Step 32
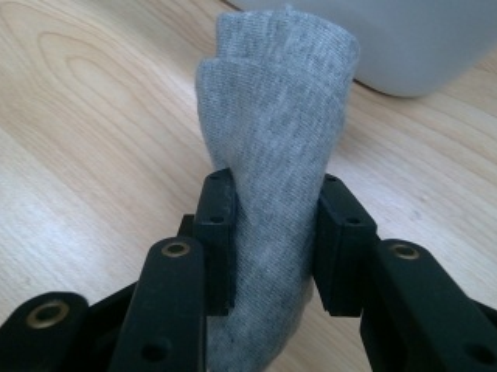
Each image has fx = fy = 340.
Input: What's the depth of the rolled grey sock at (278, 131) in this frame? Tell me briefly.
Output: Depth: 8.3cm.
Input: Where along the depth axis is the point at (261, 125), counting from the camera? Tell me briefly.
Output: About 8.4cm from the camera.
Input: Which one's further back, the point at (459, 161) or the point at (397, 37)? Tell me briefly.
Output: The point at (459, 161).
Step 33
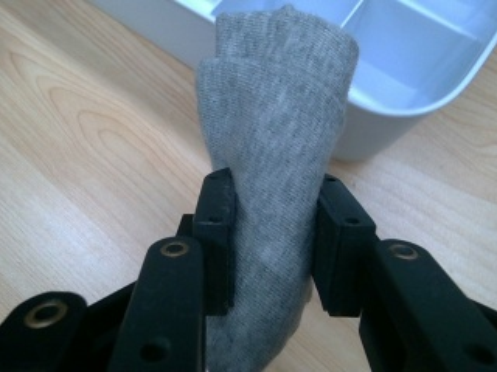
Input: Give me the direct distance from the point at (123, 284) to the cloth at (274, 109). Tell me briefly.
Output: Estimated: 16.4cm.
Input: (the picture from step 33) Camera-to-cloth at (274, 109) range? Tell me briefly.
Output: Roughly 8.4cm.
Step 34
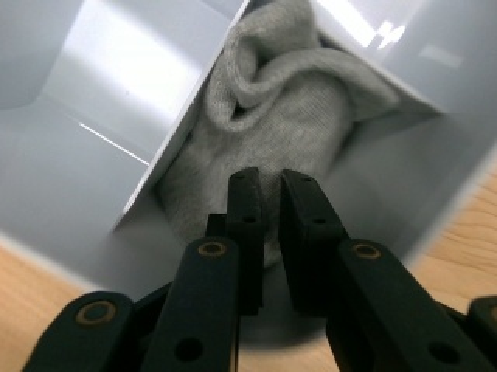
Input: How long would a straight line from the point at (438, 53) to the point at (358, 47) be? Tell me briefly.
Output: roughly 3.2cm
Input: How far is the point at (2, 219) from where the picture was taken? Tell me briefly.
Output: 7.8cm, roughly.
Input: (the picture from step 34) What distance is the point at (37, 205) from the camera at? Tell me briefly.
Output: About 9.0cm from the camera.
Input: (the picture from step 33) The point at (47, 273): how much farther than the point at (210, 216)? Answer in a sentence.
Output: The point at (47, 273) is farther by 12.8cm.
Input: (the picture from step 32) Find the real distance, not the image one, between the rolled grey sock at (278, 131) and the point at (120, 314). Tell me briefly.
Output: About 5.3cm, straight-line.
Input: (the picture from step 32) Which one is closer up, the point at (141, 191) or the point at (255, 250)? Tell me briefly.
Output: Should be the point at (255, 250).
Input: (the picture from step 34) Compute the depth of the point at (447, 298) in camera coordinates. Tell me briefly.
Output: Depth: 16.8cm.
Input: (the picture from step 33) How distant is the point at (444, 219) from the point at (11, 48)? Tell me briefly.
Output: Close to 32.0cm.
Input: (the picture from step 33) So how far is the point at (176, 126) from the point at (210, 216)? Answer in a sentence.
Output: The distance is about 16.0cm.
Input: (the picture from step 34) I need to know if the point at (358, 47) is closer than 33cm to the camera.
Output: Yes
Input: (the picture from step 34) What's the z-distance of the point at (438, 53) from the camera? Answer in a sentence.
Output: It's about 11.5cm away.
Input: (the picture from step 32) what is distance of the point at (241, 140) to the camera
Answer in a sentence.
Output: It's roughly 8.8cm from the lens.
